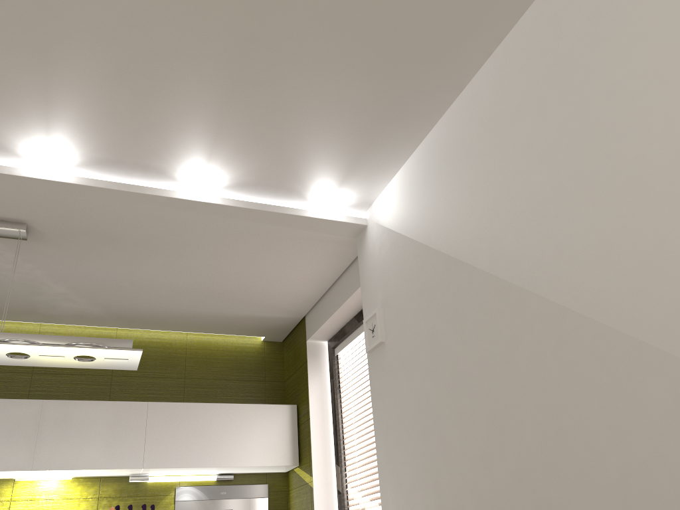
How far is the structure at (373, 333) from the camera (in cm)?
302.1
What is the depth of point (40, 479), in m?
3.85
